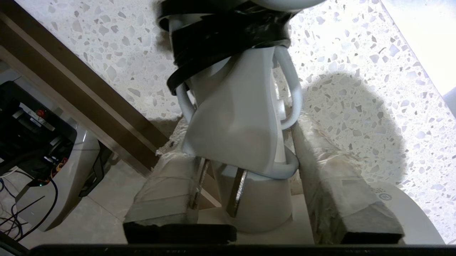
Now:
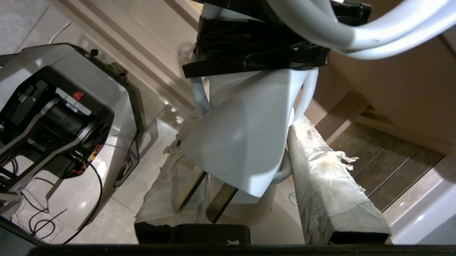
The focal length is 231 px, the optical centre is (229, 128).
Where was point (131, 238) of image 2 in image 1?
[105, 234]
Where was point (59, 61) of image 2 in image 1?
[19, 78]
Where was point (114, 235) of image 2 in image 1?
[89, 228]
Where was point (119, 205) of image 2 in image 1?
[94, 204]
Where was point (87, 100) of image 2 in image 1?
[49, 117]
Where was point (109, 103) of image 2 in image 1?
[71, 122]
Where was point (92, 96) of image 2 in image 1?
[54, 114]
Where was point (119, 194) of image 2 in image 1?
[93, 194]
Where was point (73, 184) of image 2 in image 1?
[39, 192]
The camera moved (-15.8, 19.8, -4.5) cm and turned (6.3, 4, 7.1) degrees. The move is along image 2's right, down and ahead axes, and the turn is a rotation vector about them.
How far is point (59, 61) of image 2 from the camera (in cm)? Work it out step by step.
In image 1: (19, 78)
Lens distortion: small
Corrected for the turn = (19, 78) rotated by (-6.3, -4, -7.1) degrees = (-13, 130)
Shift in x = -13 - 59 = -72 px
Pixels from centre = -13 - 229 = -242 px
Depth = (focal length · move right - pixels from centre · move ahead) / shift = (231 · (-15.8) - (-242) · (-4.5)) / (-72) = (-3649.8 - 1089) / (-72) = -4738.8 / (-72) = 65.8 cm
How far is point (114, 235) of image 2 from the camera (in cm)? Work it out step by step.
In image 1: (89, 228)
Lens distortion: small
Corrected for the turn = (89, 228) rotated by (-6.3, -4, -7.1) degrees = (73, 285)
Shift in y = 285 - 235 = 50 px
Pixels from centre = 285 - 128 = 157 px
Depth = (focal length · move down - pixels from centre · move ahead) / shift = (231 · 19.8 - 157 · (-4.5)) / 50 = (4573.8 - (-706.5)) / 50 = 5280.3 / 50 = 105.6 cm
